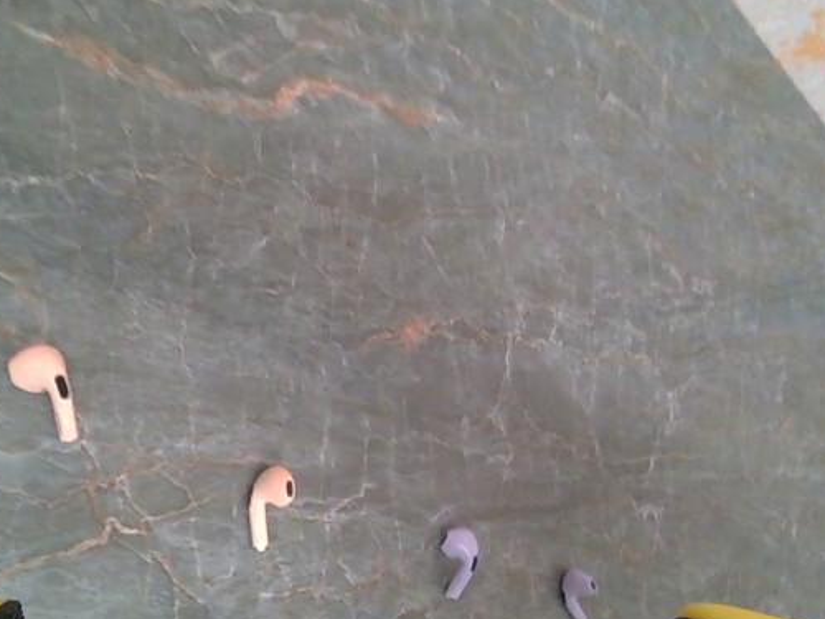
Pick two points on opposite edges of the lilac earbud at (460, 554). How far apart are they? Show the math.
Real size ≈ 3.1 cm
Edge pixels: (460, 527), (460, 595)
Size in the image = 595 − 527 = 68 px
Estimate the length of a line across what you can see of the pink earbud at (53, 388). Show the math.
Real size ≈ 2.5 cm
Edge pixels: (21, 350), (75, 413)
Size in the image = √((75 − 21)² + (413 − 350)²) = 83 px
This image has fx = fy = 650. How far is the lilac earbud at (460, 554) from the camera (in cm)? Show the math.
Distance = focal length × real size ÷ size in the image = 650 × 3.1 ÷ 68 = 29.6 cm
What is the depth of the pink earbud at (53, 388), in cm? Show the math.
Distance = focal length × real size ÷ size in the image = 650 × 2.5 ÷ 83 = 19.6 cm
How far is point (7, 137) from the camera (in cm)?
20.7
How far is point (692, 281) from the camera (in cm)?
42.1
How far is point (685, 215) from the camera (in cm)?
41.8
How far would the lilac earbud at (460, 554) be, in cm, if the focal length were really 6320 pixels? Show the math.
Distance = focal length × real size ÷ size in the image = 6320 × 3.1 ÷ 68 = 288.1 cm
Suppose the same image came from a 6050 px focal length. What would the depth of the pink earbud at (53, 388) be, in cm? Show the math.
Distance = focal length × real size ÷ size in the image = 6050 × 2.5 ÷ 83 = 182.2 cm
